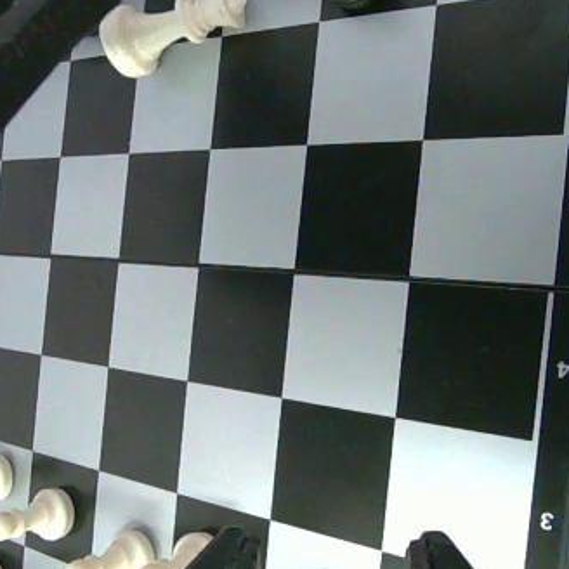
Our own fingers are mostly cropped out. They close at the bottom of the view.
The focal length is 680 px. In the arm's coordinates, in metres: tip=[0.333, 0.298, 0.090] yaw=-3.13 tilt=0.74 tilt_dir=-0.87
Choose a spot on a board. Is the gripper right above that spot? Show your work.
Board: at (288, 287)
Spot straight below the gripper: (480, 490)
Error right in the picture ≈ -0.048 m
Error up in the picture ≈ 0.048 m
Picture right, in the arm's axes = (cos(yaw), sin(yaw)) = (cos(-3.13), sin(-3.13)) = (-1.000, -0.012)
Picture up, in the arm's axes = (-sin(yaw), cos(yaw)) = (0.012, -1.000)
Move = error right × picture right + error up × picture up = -0.048 × (-1.000, -0.012) + 0.048 × (0.012, -1.000) = (0.049, -0.047) m
New position = tip + move = (0.333, 0.298) + (0.049, -0.047) = (0.382, 0.251) m
Length of the move = √(0.049² + (-0.047)²) = 0.068 m
Lined up (within 0.02 m)? 0.068 ≥ 0.02, so no
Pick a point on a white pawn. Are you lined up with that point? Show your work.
White pawn: at (134, 39)
Spot straight below the gripper: (480, 490)
Error right in the picture ≈ -0.092 m
Error up in the picture ≈ 0.119 m
Picture right, in the arm's axes = (cos(yaw), sin(yaw)) = (cos(-3.13), sin(-3.13)) = (-1.000, -0.012)
Picture up, in the arm's axes = (-sin(yaw), cos(yaw)) = (0.012, -1.000)
Move = error right × picture right + error up × picture up = -0.092 × (-1.000, -0.012) + 0.119 × (0.012, -1.000) = (0.093, -0.118) m
New position = tip + move = (0.333, 0.298) + (0.093, -0.118) = (0.426, 0.180) m
Length of the move = √(0.093² + (-0.118)²) = 0.150 m
Lined up (within 0.02 m)? 0.150 ≥ 0.02, so no
